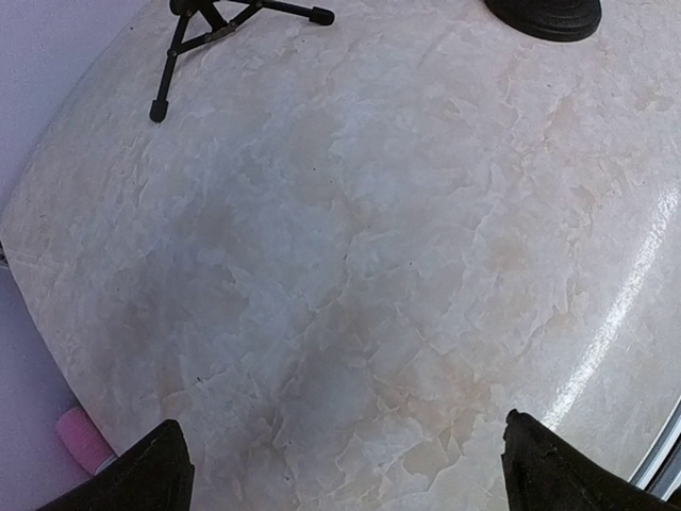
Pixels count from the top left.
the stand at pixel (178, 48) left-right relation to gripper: left
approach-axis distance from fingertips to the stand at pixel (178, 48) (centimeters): 28
